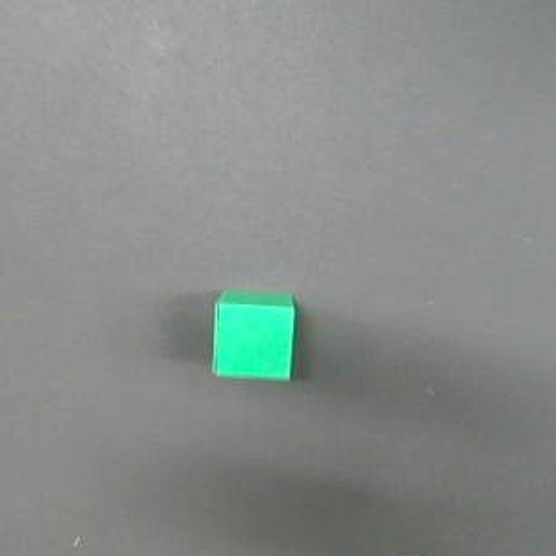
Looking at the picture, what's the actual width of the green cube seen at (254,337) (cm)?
3.7 cm
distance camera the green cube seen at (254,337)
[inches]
12.9 in
